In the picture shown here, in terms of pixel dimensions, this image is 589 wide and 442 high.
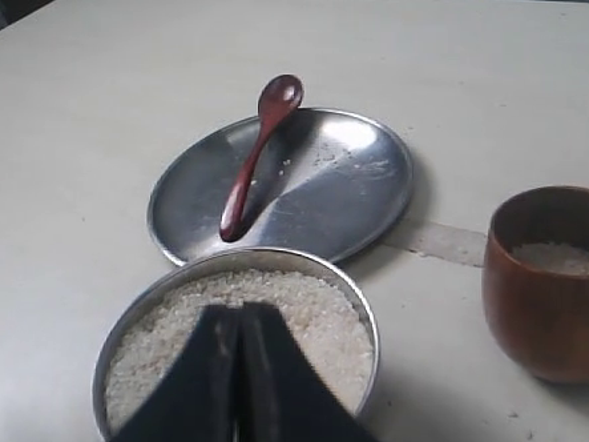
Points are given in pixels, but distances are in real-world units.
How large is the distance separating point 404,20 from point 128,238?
38.8cm

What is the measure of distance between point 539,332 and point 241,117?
1.221 ft

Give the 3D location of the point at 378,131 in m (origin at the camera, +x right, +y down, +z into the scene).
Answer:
(0.067, -0.072, 0.524)

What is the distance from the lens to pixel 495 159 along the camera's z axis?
0.49 meters

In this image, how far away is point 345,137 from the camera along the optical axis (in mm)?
537

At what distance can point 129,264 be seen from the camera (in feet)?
1.58

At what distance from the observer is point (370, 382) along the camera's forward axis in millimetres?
285

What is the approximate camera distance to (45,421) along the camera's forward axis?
0.39 m

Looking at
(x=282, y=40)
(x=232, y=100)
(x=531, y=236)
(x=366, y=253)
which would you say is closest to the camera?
(x=531, y=236)

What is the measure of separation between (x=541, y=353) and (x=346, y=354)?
0.09 metres

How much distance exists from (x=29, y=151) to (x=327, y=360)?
1.521ft

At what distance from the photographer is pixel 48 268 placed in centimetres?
49.7

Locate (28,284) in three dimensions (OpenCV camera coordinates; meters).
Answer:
(-0.201, 0.048, 0.488)

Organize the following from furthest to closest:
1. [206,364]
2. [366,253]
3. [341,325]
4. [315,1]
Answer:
[315,1]
[366,253]
[341,325]
[206,364]

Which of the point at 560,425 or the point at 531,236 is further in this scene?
the point at 531,236

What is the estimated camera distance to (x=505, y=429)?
332 millimetres

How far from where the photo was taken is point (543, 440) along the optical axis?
32.5 cm

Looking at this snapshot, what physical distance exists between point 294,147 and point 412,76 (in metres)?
0.14

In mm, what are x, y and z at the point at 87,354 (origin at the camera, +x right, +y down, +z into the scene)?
(-133, 86, 421)

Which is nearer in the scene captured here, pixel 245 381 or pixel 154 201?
pixel 245 381

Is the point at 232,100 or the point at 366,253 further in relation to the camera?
the point at 232,100

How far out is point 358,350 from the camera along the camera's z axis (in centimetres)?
31.3

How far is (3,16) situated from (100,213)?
5.613ft
